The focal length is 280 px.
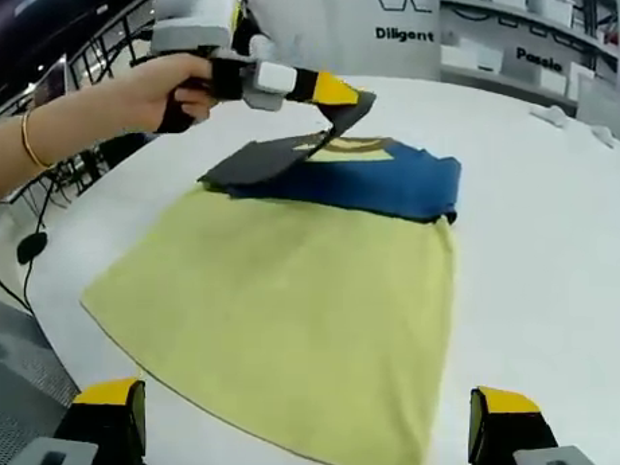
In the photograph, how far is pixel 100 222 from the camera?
38.7 centimetres

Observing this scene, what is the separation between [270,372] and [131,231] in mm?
297

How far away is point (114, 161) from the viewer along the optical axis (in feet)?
7.118

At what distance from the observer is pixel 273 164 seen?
409 mm

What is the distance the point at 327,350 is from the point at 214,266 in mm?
141

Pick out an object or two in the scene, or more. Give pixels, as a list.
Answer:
- white tabletop (583,258)

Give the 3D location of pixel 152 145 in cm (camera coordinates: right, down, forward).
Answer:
(-42.0, -24.4, 65.9)

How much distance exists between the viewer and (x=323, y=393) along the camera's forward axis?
16.3 cm

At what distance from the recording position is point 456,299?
0.670 ft

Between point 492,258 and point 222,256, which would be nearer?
point 492,258

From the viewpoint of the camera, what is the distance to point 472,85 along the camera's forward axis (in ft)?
6.202

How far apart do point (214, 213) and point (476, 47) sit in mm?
2280

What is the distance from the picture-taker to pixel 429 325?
18.9 centimetres

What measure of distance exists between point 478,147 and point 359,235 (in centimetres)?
32.2

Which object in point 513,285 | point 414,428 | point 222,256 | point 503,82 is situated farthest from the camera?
point 503,82

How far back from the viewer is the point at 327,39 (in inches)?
83.82

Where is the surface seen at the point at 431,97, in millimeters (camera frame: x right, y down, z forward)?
(335, -382, 677)

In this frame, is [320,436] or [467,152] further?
[467,152]
